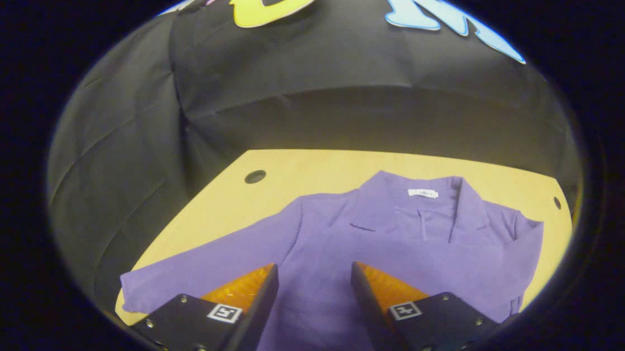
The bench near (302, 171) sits thirty-eight centimetres from the camera.
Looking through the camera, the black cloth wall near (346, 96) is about thirty-four centimetres away.
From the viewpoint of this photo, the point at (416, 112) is thirty centimetres away.
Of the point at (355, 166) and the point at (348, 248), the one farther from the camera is the point at (355, 166).
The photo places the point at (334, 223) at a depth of twenty-four centimetres.
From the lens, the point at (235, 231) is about twenty-six centimetres away.
